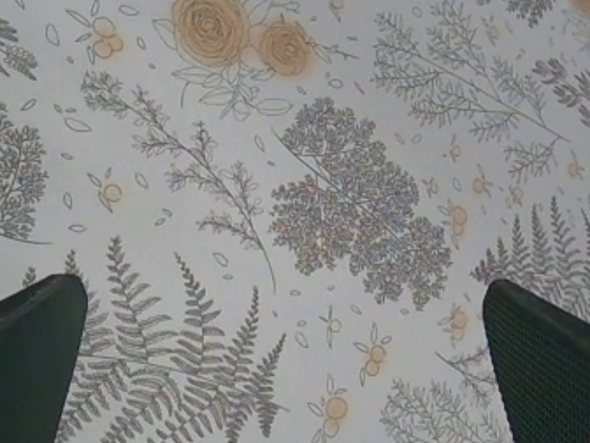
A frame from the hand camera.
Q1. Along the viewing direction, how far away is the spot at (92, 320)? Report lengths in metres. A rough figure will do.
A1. about 0.29 metres

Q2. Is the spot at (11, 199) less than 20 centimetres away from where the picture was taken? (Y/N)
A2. N

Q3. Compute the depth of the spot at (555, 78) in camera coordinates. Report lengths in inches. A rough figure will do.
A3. about 18 inches

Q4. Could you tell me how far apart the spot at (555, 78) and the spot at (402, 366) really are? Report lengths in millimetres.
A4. about 219 millimetres

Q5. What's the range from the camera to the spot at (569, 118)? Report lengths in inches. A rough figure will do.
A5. about 18 inches

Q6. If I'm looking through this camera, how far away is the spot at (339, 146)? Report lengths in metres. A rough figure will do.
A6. about 0.36 metres

